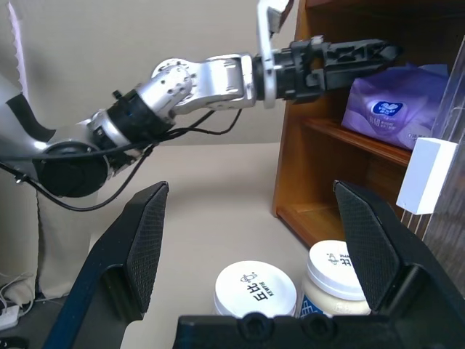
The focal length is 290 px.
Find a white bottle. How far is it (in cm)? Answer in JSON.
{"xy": [251, 286], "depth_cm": 18.5}
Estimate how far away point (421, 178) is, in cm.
19.8
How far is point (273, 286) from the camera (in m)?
0.186
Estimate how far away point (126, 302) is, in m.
0.073
